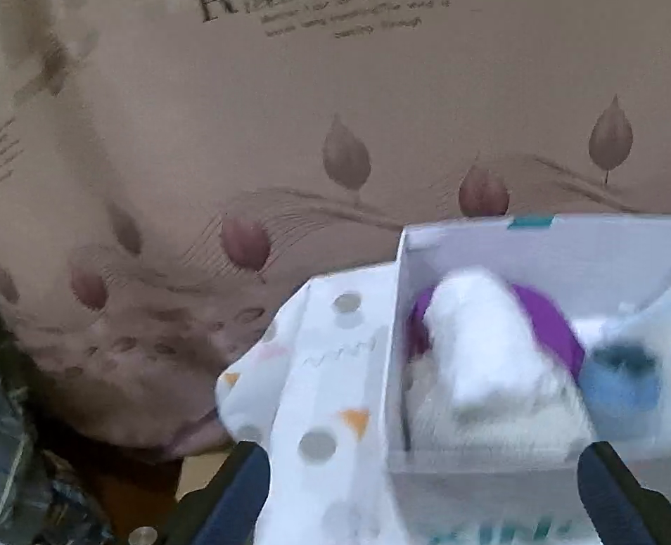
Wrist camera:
The depth of the spot at (x=431, y=441) is 22.2 cm.
The camera's distance to the spot at (x=634, y=30) comes out to 30.2 cm.
Seen from the camera, of the spot at (x=280, y=497) and the spot at (x=598, y=290) the further one is the spot at (x=598, y=290).
